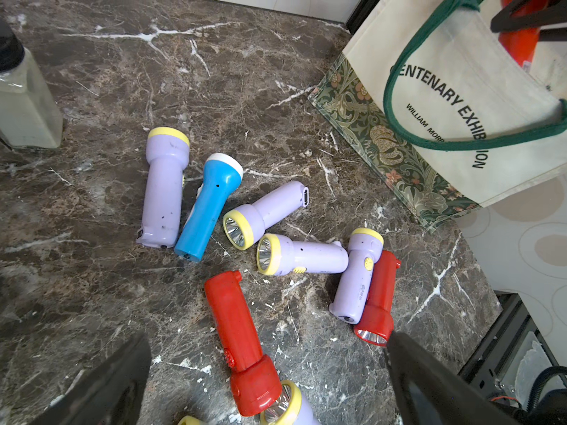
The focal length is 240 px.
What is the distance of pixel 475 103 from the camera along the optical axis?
29.8 centimetres

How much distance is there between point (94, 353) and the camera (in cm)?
19.9

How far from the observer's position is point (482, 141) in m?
0.318

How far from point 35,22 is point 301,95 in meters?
0.378

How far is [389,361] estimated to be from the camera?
0.321 ft

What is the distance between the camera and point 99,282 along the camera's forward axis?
0.217 metres

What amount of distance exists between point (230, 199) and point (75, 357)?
0.207 meters

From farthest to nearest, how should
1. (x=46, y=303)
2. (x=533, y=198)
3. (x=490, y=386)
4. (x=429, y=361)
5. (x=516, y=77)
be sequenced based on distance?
(x=533, y=198) → (x=490, y=386) → (x=516, y=77) → (x=46, y=303) → (x=429, y=361)

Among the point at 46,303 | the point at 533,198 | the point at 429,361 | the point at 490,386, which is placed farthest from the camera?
the point at 533,198

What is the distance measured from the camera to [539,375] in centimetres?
47.4

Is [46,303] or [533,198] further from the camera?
[533,198]

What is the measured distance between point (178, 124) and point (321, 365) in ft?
1.117

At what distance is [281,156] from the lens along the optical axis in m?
0.375

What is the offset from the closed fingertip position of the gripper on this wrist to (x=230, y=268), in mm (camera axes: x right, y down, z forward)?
(-57, 12, 185)

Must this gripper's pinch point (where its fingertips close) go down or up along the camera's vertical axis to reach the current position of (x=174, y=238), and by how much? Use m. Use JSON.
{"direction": "up", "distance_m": 0.026}

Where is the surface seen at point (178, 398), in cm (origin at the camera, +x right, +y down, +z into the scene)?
(-9.9, 16.4, 21.7)

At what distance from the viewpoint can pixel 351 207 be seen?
40.7cm

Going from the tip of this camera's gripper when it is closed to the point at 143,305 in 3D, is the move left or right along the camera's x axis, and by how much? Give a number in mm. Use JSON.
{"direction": "left", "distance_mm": 134}

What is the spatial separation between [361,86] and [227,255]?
32.5cm

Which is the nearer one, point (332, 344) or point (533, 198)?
point (332, 344)

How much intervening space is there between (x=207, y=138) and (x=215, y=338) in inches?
9.31

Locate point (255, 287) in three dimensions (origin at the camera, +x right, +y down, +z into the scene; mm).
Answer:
(-35, 85, 287)

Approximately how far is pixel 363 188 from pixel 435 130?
0.132 meters

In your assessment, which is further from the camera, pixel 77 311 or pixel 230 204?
pixel 230 204

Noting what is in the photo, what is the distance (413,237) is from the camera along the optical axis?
0.453m

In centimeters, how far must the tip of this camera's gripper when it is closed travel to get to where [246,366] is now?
15.5

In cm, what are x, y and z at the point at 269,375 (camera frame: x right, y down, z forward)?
(-1.4, 14.3, 22.3)
